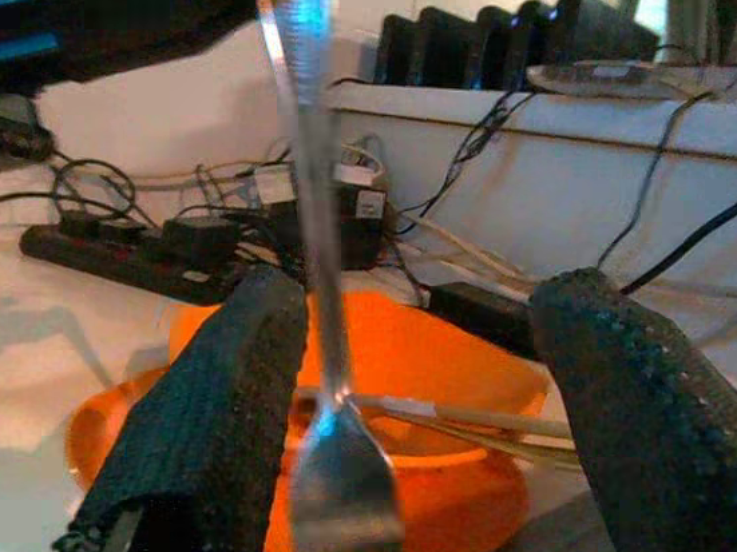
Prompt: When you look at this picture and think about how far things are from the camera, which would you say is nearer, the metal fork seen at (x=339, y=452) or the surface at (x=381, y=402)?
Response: the metal fork seen at (x=339, y=452)

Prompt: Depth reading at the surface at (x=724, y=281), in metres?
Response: 0.390 metres

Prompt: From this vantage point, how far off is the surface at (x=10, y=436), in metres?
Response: 0.267 metres

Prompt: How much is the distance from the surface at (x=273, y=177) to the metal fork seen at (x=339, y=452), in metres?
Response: 0.566 metres

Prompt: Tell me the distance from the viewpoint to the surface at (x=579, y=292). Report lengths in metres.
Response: 0.090 metres

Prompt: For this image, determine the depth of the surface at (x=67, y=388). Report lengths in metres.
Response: 0.319 metres

